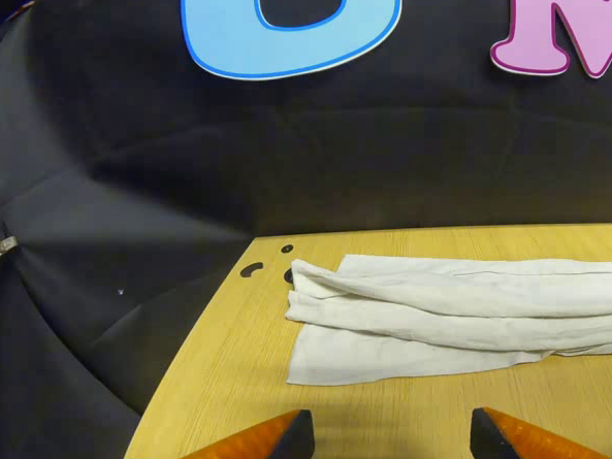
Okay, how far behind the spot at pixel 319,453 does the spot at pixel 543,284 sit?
around 14 cm

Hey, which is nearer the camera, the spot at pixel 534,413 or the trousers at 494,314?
the spot at pixel 534,413

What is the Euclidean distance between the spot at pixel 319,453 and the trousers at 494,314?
around 28 cm

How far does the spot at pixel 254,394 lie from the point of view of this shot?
around 32 cm

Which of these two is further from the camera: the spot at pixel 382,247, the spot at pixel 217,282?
the spot at pixel 217,282

